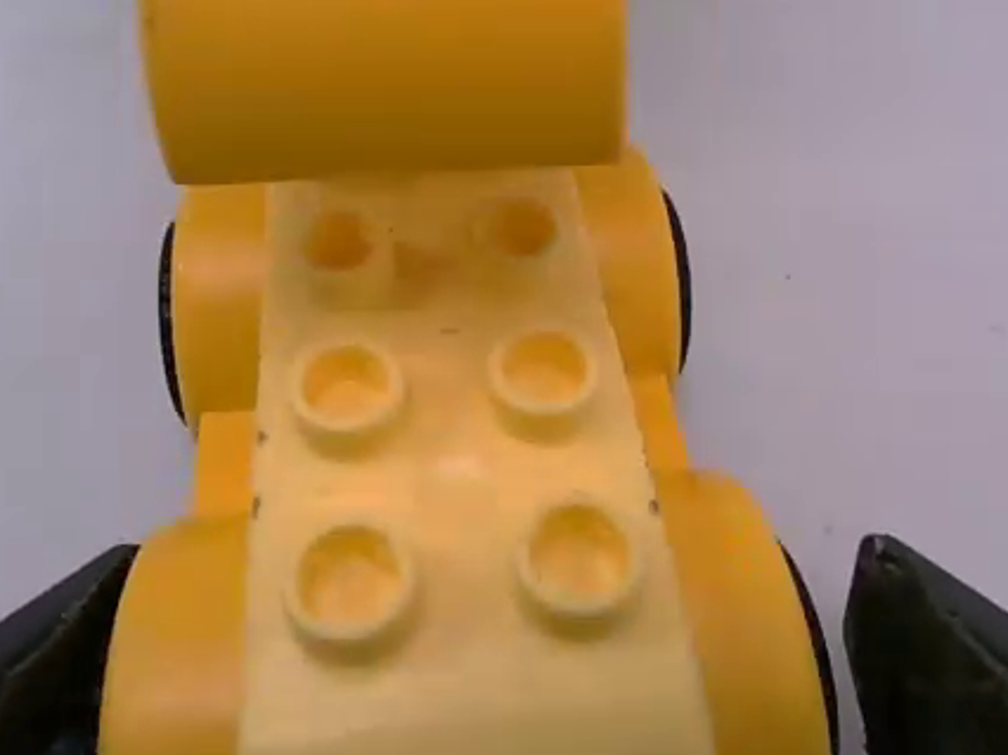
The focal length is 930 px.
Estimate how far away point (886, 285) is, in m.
0.141
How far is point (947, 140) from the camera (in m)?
0.165
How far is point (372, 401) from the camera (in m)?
0.070
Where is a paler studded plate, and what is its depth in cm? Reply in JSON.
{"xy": [462, 694], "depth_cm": 5.7}
